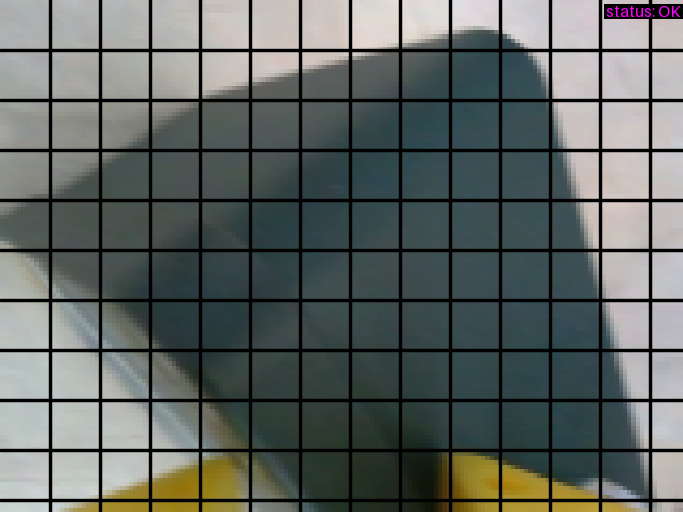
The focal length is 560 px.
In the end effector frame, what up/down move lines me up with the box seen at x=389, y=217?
Up 4.6 centimetres

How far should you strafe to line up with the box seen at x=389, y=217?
Right 0.6 centimetres

